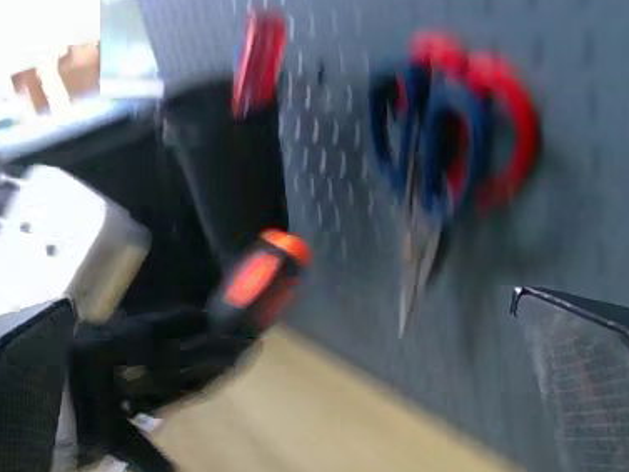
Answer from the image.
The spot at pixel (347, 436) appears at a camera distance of 51.3 centimeters.
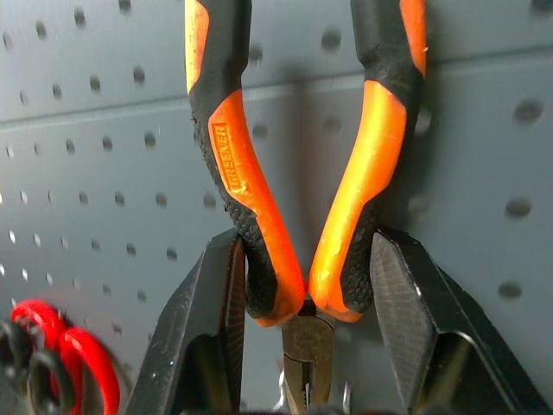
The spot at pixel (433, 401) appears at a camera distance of 6.7 centimeters.
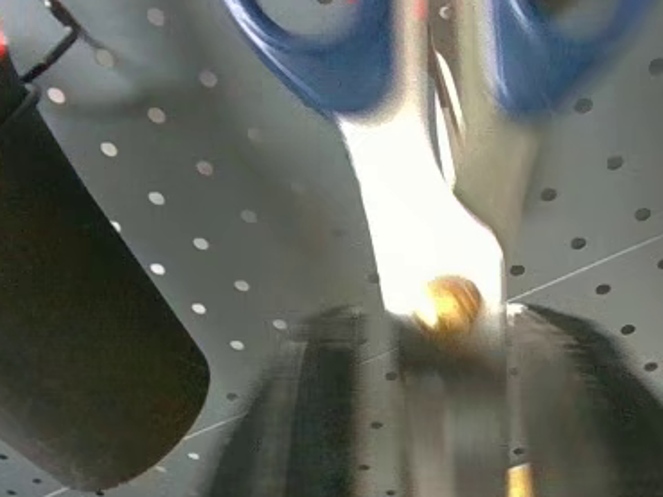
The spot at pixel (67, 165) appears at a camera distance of 20.8 centimeters.
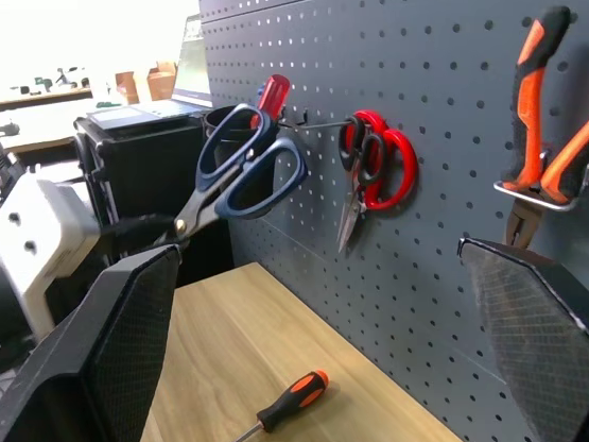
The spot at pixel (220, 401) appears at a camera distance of 44.4 centimeters.
